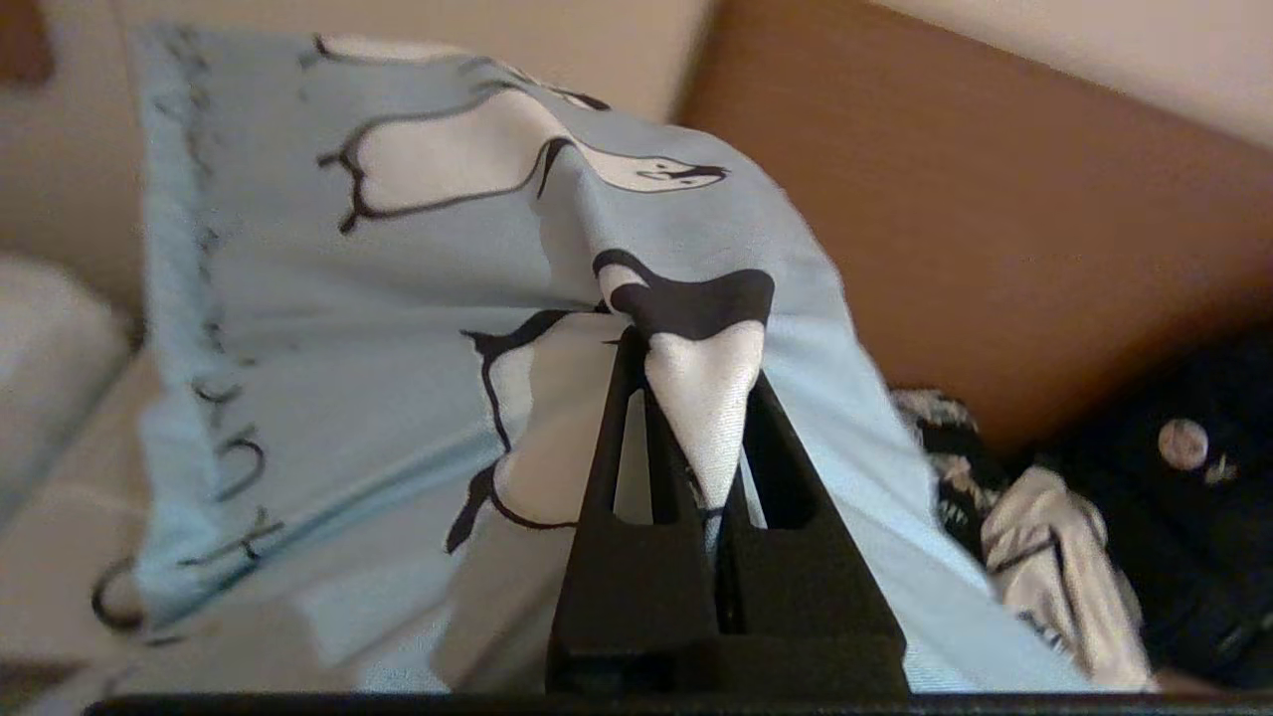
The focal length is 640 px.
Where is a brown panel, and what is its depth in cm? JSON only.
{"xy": [995, 218], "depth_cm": 67.8}
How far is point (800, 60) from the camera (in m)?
0.574
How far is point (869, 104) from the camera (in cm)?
60.0
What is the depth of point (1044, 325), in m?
0.778
